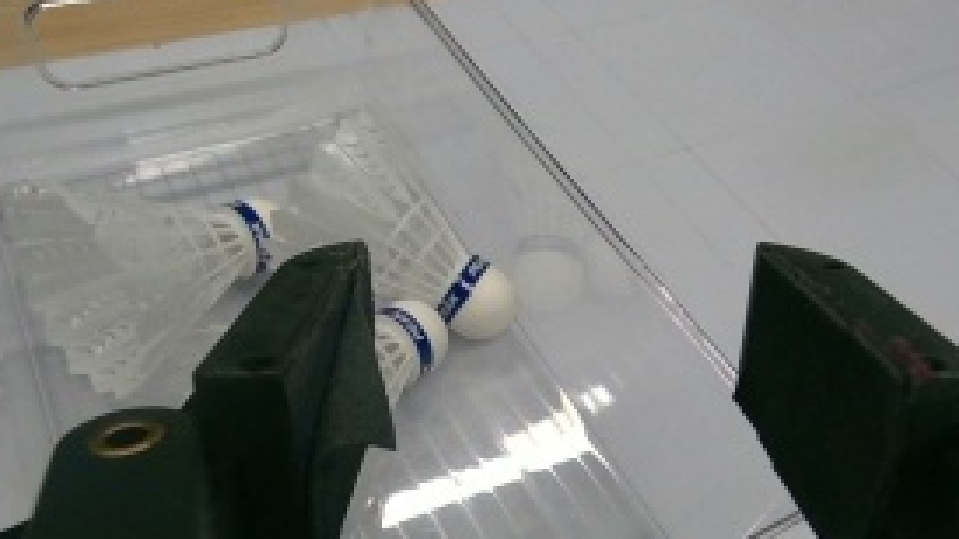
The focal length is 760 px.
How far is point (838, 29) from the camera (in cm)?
44.7
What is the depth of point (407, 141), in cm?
33.2
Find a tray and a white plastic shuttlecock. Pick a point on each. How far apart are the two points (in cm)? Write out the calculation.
Tray: pixel (152, 78), depth ≈ 33.5 cm
White plastic shuttlecock: pixel (358, 201), depth ≈ 23.5 cm
Offset across the image ≈ 13.6 cm
Depth offset = 33.5 - 23.5 = 10.0 cm
Straight-line distance = √(offset across the image² + depth offset²) = √(13.6² + 10.0²) = 16.9 cm
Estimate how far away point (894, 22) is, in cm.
46.3
